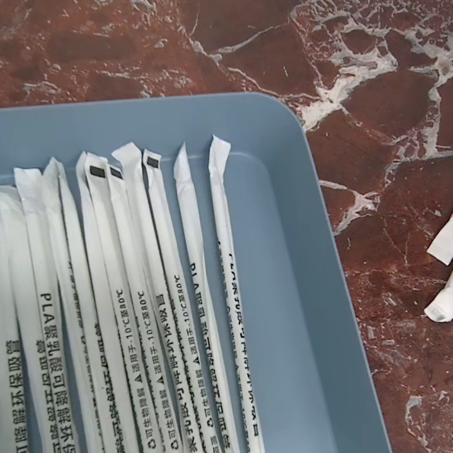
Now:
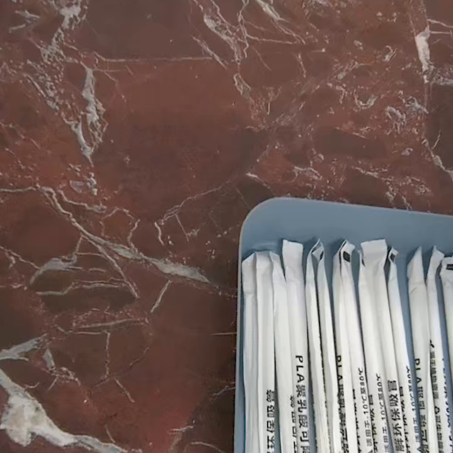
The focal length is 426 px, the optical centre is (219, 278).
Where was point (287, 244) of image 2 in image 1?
[20, 172]
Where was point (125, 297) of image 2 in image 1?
out of view
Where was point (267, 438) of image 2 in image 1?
[11, 394]
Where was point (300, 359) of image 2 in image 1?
[47, 297]
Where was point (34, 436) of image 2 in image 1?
out of view
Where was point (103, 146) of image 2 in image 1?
out of view
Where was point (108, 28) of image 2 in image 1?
out of view
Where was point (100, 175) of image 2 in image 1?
out of view
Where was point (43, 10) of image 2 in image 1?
out of view
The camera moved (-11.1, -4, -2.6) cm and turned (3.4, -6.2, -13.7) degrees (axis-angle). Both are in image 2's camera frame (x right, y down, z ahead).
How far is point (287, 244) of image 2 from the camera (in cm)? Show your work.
Match in image 1: (20, 172)
Lens distortion: small, but non-square pixels can throw off triangulation
Depth by eye ≈ 25.8 cm
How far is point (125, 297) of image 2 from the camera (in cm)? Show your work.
Match in image 1: out of view, so can't triangulate
Depth by eye ≈ 24.8 cm
